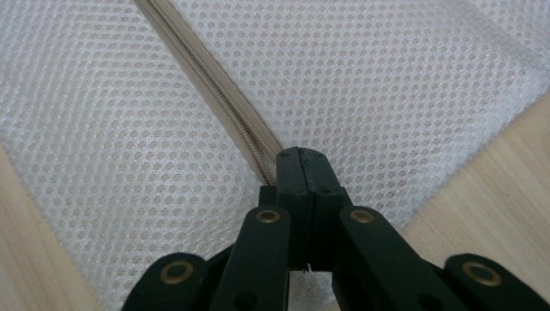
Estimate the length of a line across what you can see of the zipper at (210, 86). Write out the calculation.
Physical size ≈ 1.4 cm
Edge pixels: (201, 93), (228, 75)
Size in pixels = √((228 - 201)² + (93 - 75)²) = 32 px
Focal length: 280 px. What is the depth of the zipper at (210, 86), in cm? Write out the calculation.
Depth = focal length · physical size / size in pixels = 280 · 1.4 / 32 = 12.2 cm
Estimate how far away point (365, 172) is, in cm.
10.5
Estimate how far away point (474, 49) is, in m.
0.131
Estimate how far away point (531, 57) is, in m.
0.130
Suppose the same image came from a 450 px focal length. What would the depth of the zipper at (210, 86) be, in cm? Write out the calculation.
Depth = focal length · physical size / size in pixels = 450 · 1.4 / 32 = 19.7 cm
